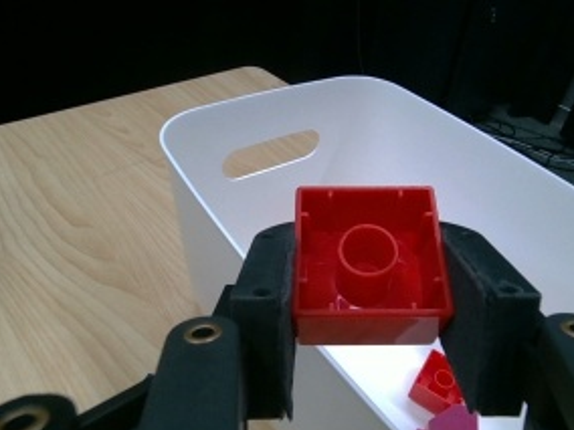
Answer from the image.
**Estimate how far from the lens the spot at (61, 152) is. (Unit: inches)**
19.3 inches

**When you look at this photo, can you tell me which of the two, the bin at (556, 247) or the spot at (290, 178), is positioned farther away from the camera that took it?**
The spot at (290, 178)

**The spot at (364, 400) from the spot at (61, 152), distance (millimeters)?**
459 millimeters

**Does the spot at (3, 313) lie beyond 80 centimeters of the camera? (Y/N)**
N

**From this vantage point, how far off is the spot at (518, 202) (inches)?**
10.3 inches

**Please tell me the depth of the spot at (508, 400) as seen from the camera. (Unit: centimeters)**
7.4 centimeters

